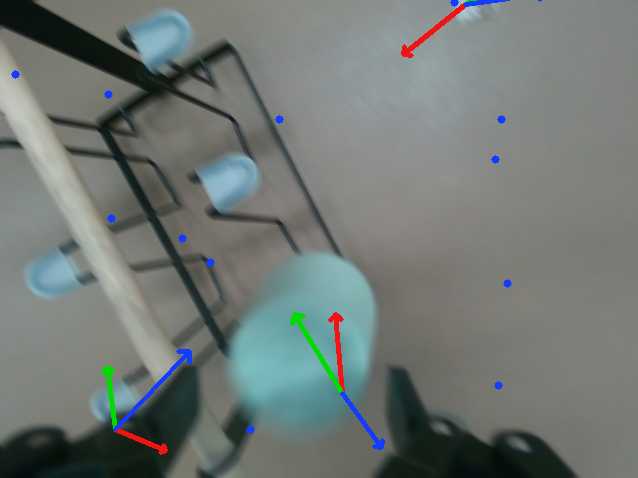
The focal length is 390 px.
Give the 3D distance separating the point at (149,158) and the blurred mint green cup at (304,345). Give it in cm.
~24.4 cm

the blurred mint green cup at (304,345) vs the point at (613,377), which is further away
The point at (613,377)

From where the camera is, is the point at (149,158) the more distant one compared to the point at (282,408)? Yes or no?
Yes

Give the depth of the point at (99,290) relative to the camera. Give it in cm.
~35.4 cm

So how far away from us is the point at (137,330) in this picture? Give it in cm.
~17.0 cm

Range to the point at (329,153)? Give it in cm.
~31.0 cm

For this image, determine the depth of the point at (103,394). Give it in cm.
~21.3 cm

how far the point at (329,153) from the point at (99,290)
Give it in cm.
~24.5 cm

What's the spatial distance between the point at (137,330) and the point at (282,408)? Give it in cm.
~7.3 cm

